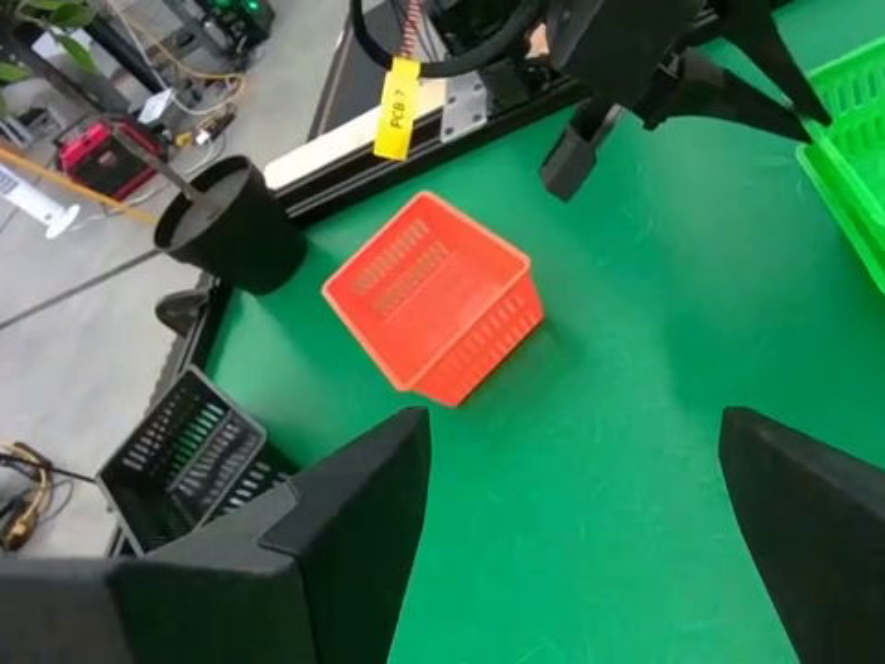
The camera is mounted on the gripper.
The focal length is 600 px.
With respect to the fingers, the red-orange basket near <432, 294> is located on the left.
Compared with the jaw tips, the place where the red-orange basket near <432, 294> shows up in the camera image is higher.
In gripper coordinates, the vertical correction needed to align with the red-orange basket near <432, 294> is 3 in down.
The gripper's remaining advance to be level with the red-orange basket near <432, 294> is 15 in.
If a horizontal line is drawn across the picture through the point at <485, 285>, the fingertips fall below it.
